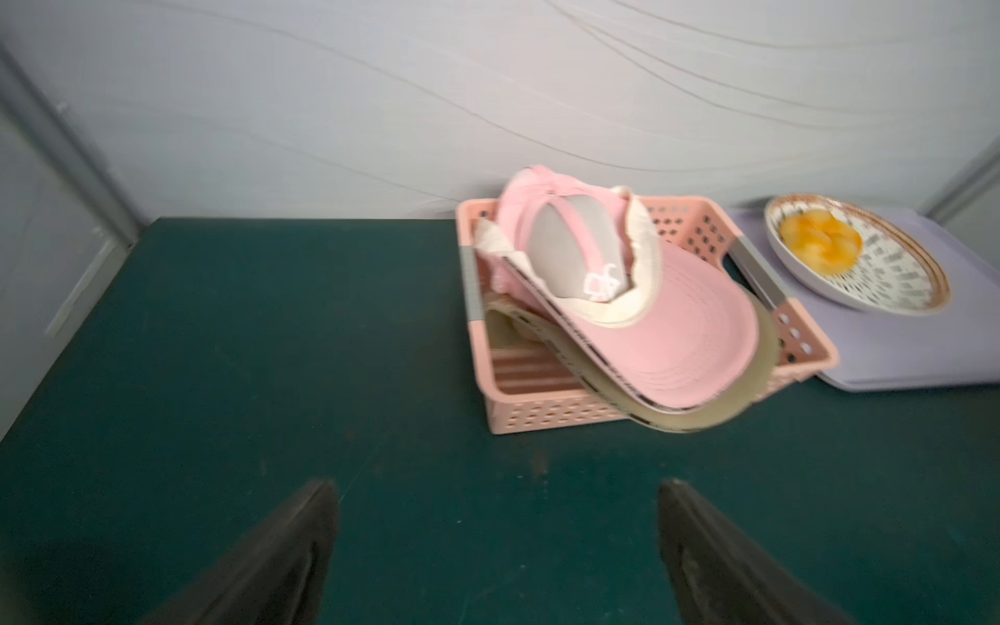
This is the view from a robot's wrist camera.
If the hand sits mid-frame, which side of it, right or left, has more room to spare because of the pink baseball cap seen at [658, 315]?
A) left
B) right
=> A
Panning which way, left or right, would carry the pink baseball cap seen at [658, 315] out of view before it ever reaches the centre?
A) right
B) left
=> B
